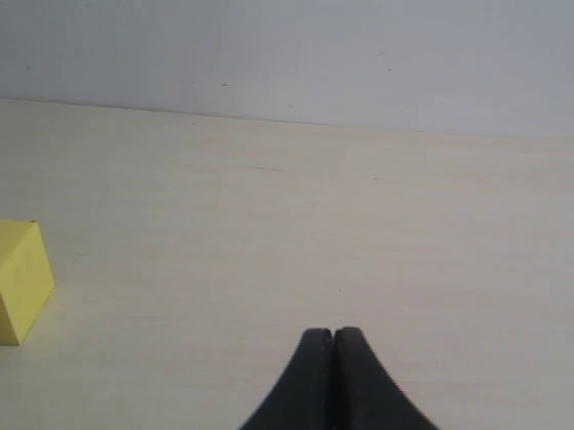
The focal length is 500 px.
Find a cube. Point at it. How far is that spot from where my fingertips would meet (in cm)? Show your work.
Where the fingertips would meet: pixel (333, 367), depth ≈ 12.0 cm
Cube: pixel (19, 278), depth ≈ 30.9 cm
Ahead = object depth − fingertip depth = 30.9 − 12.0 = 18.9 cm
Right of the fingertips ≈ -18.8 cm
Down from the fingertips ≈ -0.1 cm
Total distance = √(ahead² + right² + down²) = √(18.9² + (-18.8)² + (-0.1)²) = 26.7 cm
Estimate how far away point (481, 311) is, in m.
0.385
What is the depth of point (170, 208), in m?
0.463
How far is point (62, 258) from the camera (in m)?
0.386
